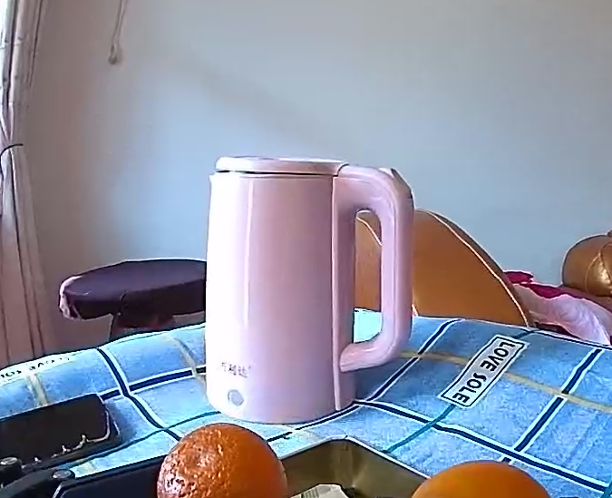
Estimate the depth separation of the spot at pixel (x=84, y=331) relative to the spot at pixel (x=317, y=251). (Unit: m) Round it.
1.8
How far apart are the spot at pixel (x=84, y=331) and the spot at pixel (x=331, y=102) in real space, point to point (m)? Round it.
1.4
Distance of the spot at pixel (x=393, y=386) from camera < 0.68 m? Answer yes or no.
Yes.
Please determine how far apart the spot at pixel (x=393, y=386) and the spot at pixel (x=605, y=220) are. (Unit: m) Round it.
2.4
